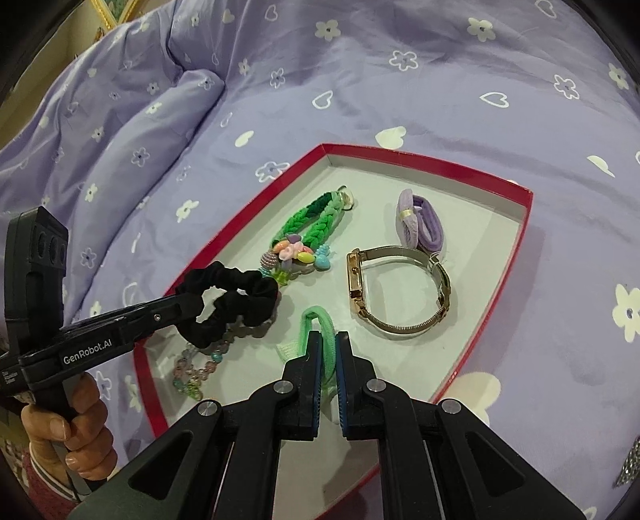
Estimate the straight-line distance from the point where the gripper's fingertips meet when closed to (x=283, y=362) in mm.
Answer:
37

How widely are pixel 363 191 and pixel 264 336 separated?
0.15 m

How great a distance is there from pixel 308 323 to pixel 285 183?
0.493 feet

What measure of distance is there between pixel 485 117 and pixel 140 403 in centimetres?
46.0

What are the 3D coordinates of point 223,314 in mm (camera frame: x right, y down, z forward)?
(-71, 28, 160)

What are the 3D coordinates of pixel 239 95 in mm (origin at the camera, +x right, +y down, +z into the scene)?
(-188, -397, 413)

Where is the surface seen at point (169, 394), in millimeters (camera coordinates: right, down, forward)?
(-132, 102, 161)

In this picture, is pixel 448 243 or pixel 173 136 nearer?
pixel 448 243

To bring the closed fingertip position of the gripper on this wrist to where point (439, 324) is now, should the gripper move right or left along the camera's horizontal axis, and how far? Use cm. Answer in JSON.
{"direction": "right", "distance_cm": 6.2}

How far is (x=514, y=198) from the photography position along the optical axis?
0.13 m

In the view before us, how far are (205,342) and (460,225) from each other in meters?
0.20

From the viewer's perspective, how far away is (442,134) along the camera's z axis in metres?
0.20

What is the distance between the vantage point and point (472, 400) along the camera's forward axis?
0.311ft

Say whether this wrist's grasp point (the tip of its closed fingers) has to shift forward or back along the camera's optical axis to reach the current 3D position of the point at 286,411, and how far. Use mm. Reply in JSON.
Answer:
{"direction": "back", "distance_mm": 60}

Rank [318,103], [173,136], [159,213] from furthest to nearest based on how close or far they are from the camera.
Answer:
[173,136] → [159,213] → [318,103]

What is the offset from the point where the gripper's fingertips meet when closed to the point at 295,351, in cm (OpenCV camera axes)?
(-1.9, 1.1, 1.6)

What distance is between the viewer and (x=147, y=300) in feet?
0.76

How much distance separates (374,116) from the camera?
0.830 ft

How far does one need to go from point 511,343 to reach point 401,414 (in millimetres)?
87

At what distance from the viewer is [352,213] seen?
7.80 inches

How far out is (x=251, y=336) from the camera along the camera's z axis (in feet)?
0.55

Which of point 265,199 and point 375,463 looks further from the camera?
point 265,199

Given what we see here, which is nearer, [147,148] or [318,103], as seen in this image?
[318,103]

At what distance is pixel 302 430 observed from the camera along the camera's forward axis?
6.2 centimetres

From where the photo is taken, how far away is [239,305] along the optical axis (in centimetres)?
15.7

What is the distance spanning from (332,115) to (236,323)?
28.4 cm

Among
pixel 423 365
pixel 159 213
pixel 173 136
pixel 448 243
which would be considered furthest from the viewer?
pixel 173 136
